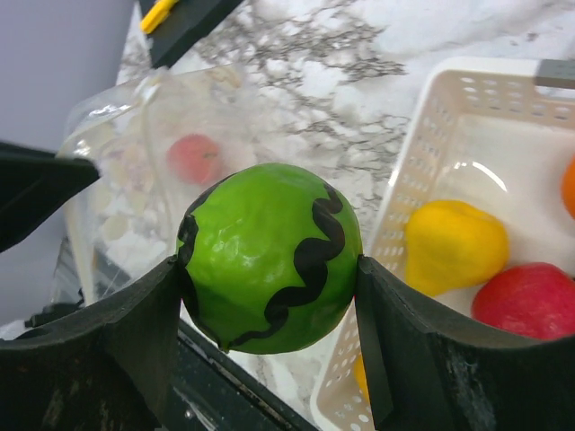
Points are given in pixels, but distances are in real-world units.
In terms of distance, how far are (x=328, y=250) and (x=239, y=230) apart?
3.2cm

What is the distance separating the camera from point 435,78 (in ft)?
0.805

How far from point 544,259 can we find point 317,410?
213 millimetres

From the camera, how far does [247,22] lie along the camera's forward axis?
472 millimetres

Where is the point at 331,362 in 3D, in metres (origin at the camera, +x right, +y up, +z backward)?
(0.033, -0.115, -0.280)

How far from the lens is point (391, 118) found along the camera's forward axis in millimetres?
349

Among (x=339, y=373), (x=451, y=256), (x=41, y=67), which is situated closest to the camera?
(x=451, y=256)

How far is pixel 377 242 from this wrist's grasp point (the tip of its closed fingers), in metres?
0.139

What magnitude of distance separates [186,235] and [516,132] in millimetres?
282

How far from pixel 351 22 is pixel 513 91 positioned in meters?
0.209

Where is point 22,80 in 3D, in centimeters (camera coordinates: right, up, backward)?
(-46.3, 23.8, -60.0)

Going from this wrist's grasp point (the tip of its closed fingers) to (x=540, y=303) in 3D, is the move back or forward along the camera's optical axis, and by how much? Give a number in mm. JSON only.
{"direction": "forward", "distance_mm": 61}

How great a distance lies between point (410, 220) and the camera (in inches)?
11.10

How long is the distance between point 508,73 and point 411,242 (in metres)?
0.133

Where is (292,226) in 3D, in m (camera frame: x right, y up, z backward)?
(0.001, -0.003, -0.120)

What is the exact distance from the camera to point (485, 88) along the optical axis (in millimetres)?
248

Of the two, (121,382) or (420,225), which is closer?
(121,382)

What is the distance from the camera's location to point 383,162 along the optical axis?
1.152 feet

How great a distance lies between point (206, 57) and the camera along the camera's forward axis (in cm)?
51.5

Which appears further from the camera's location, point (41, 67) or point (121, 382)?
point (41, 67)

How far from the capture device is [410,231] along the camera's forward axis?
27.8 cm

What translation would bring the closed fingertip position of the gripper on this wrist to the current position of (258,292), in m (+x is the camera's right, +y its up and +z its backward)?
(-0.005, -0.005, 0.033)

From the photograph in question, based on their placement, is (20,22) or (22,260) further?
(22,260)

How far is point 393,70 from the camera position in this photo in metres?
0.351

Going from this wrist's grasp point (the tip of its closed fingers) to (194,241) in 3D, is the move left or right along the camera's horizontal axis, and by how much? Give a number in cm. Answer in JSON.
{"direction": "left", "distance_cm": 2.7}

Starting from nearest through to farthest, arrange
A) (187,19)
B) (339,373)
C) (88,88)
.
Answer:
(339,373)
(187,19)
(88,88)

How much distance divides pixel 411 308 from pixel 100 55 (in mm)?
788
